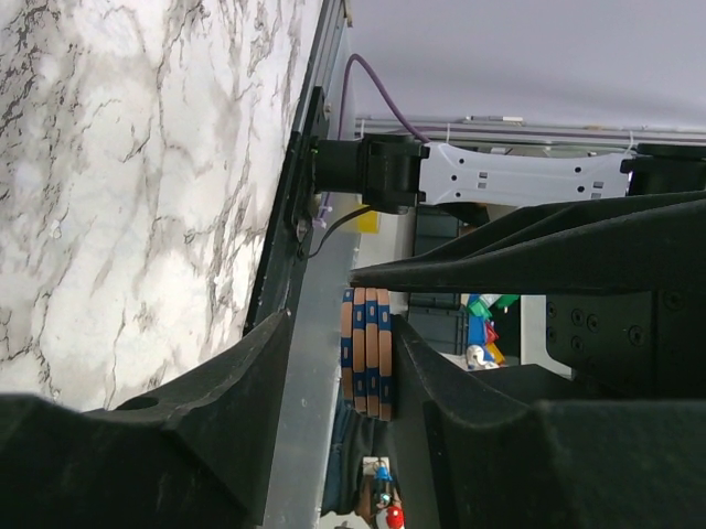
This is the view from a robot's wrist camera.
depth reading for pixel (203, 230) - 29 centimeters
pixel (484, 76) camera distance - 75 centimeters
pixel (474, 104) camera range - 81 centimeters
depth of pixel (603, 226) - 10 centimeters
